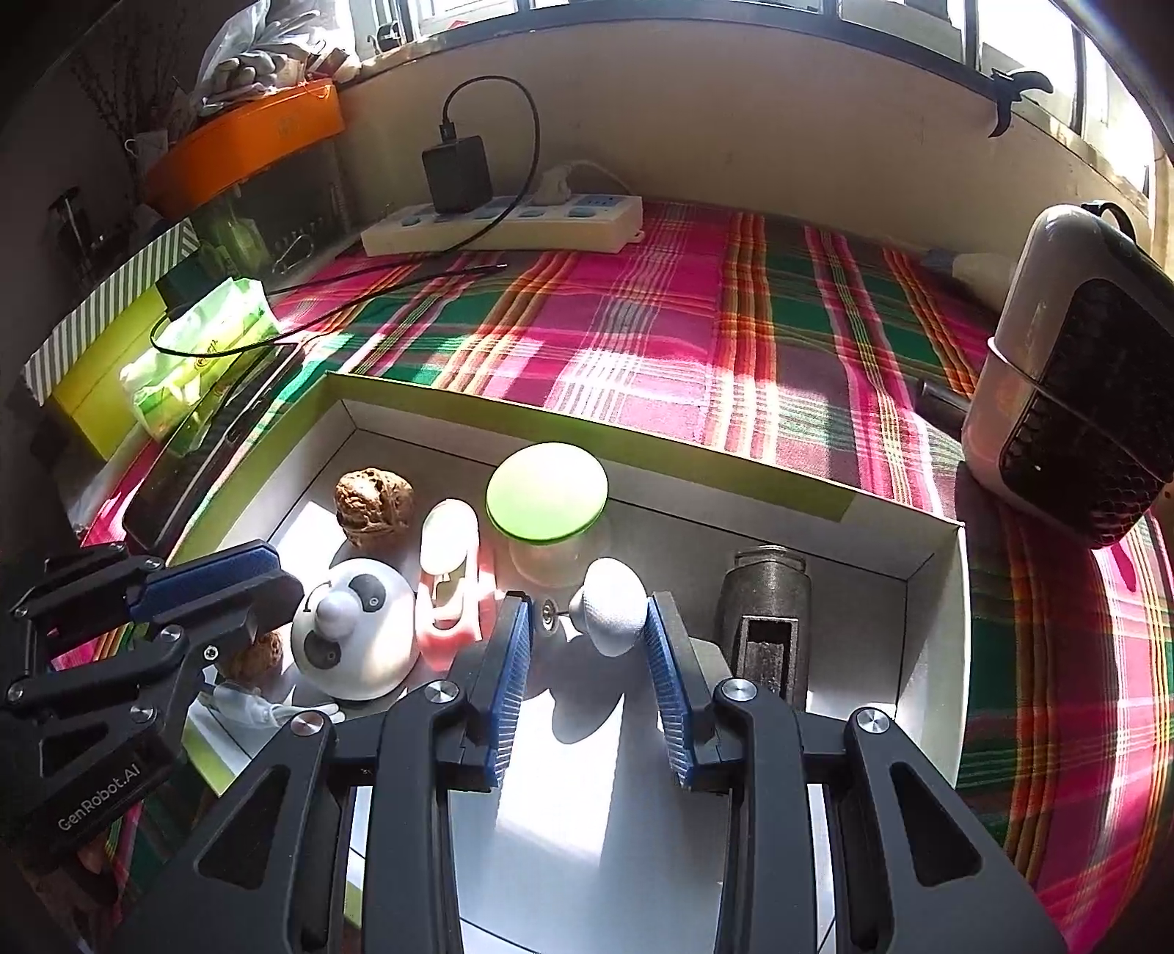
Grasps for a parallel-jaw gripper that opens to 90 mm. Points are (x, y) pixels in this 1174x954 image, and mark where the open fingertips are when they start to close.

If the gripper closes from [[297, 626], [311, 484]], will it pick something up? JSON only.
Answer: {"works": false, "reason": "misses"}

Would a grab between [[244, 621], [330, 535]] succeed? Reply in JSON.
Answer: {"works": false, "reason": "misses"}

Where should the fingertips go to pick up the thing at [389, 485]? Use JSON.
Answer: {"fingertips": [[335, 567], [439, 483]]}

